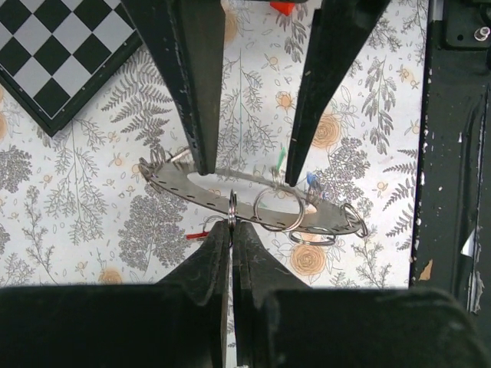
Question: Find the left/right offset of the chessboard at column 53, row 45 relative to the tips of the gripper. Use millimetres. No need to be exact. Just the number. Use signs: + is right.
Answer: -221

Question: Would the chessboard remain out ahead of the end effector after it moves 380 mm forward?
Answer: no

